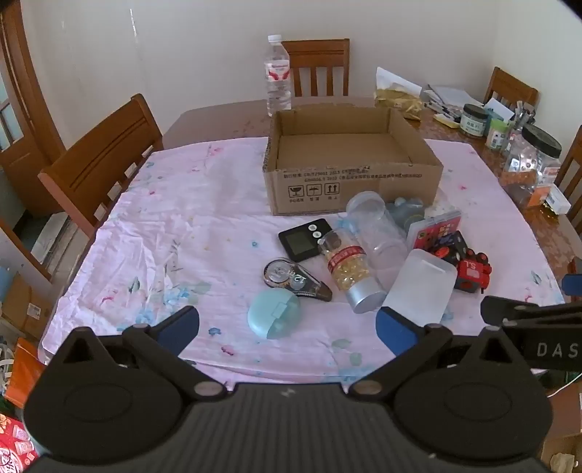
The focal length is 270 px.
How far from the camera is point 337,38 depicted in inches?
41.61

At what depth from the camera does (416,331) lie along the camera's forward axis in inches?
3.76

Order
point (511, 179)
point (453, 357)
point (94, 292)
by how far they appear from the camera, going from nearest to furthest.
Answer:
1. point (453, 357)
2. point (94, 292)
3. point (511, 179)

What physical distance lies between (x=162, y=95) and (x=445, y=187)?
5.026ft

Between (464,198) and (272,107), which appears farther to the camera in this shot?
(272,107)

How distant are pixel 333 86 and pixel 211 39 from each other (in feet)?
2.26

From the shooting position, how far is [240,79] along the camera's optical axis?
1.24 meters

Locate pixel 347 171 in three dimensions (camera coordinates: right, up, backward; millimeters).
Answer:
(76, 93, -330)

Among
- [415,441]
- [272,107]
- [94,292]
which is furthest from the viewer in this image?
[272,107]

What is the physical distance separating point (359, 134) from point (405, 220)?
0.28 meters

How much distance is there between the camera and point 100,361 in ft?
0.20

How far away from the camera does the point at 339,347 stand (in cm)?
25.4

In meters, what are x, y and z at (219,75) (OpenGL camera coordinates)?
(-0.367, 0.908, -1.219)

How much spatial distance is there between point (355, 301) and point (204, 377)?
21.2 cm

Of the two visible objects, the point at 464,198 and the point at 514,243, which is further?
the point at 464,198

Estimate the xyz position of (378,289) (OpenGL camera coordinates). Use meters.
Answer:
(0.089, -0.043, -0.254)

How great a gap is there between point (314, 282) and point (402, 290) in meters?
0.10

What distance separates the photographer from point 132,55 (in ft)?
3.47

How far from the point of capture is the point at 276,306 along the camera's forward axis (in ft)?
0.88

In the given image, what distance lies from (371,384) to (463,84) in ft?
5.83

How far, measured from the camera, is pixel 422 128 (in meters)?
0.57

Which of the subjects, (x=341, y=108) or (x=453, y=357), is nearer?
(x=453, y=357)

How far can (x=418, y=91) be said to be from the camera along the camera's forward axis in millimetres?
527
